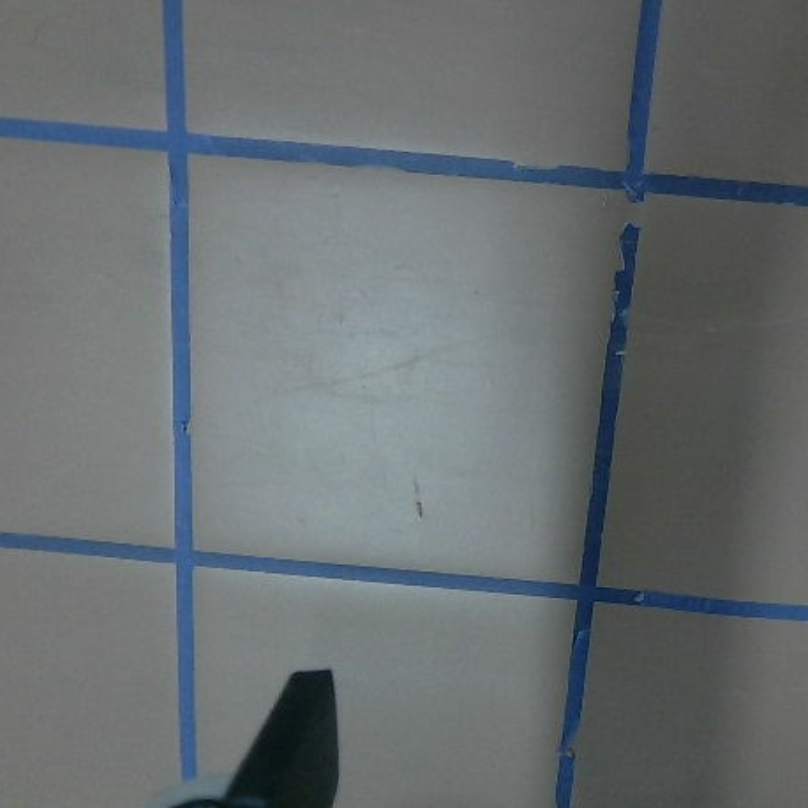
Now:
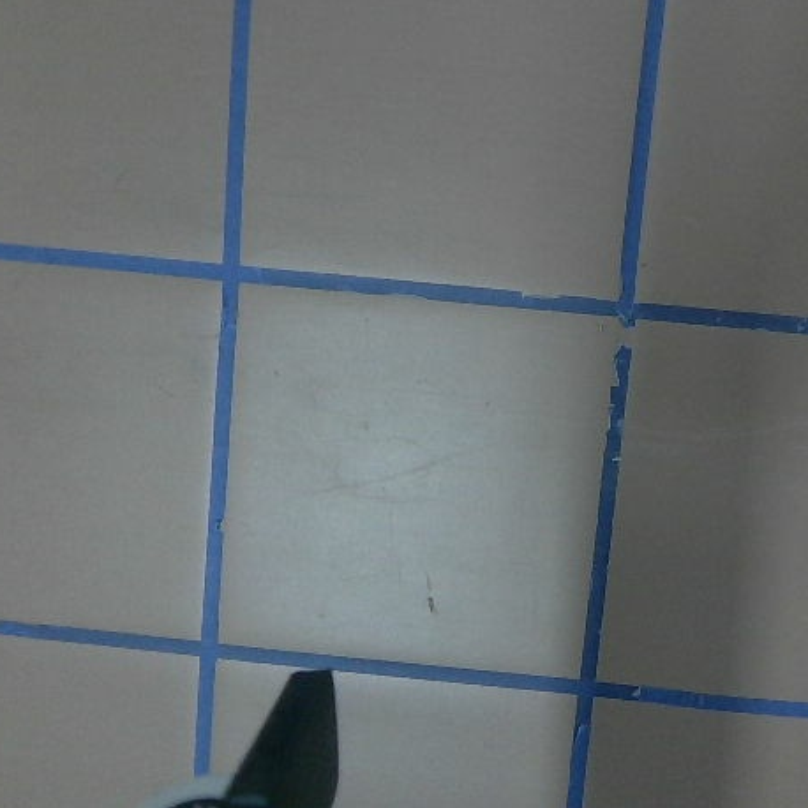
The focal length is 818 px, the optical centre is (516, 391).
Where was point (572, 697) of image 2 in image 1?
[571, 602]
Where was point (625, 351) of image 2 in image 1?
[632, 231]
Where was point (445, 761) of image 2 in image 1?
[438, 666]
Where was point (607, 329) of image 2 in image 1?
[612, 204]
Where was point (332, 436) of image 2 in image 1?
[304, 329]
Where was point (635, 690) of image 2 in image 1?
[638, 595]
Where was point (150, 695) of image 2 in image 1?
[126, 604]
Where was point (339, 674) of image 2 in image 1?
[325, 583]
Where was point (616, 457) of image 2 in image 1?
[620, 351]
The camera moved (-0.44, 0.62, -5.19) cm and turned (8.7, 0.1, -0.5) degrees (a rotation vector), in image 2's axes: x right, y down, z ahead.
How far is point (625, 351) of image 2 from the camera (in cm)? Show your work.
Same point in image 1: (632, 231)
Lens distortion: small
Corrected for the turn = (632, 231) rotated by (-8.7, -0.1, 0.5) degrees = (629, 358)
Shift in y = 358 − 351 = 7 px, too small to triangulate
Depth ≈ 48.8 cm
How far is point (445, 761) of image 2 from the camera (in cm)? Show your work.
Same point in image 1: (438, 666)
Lens distortion: small
Corrected for the turn = (438, 666) rotated by (-8.7, -0.1, 0.5) degrees = (428, 812)
Shift in y = 812 − 761 = 51 px
Pixels from centre = 812 − 391 = 421 px
Depth = (focal length × move down − pixels from centre × move ahead) ÷ shift = (818 × 0.62 − 421 × (-5.19)) ÷ 51 = (507.16 − (-2184.99)) ÷ 51 = 2692.15 ÷ 51 = 52.8 cm
